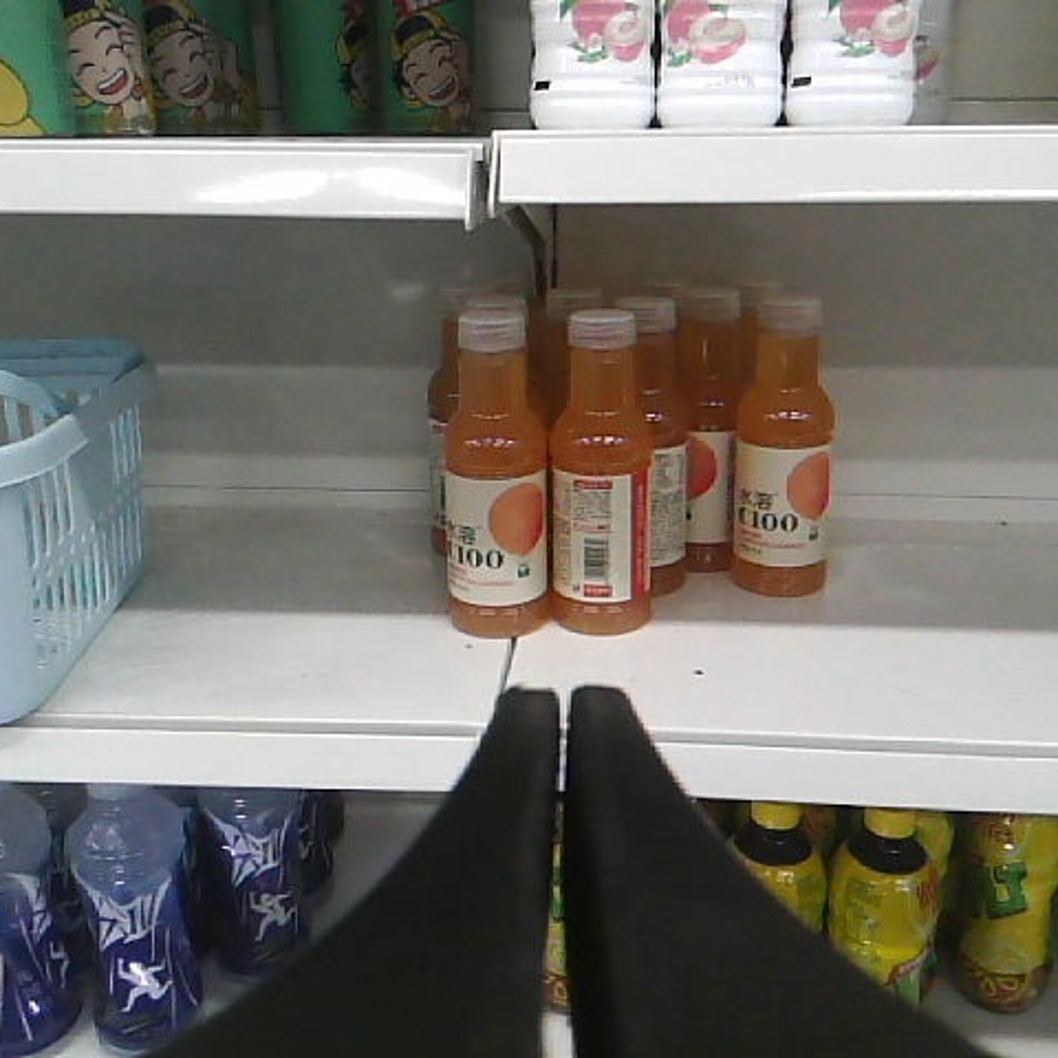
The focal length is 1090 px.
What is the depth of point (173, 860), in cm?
71.3
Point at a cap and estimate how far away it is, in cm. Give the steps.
Location: (598, 329)
Opposite edges: (569, 329), (635, 329)
Apparent span = 635 - 569 = 66 px
Physical span ≈ 3.8 cm
Depth = focal length × physical span / apparent span = 1090 × 3.8 / 66 = 62.8 cm
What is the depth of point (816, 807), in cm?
69.0
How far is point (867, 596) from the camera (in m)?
0.732
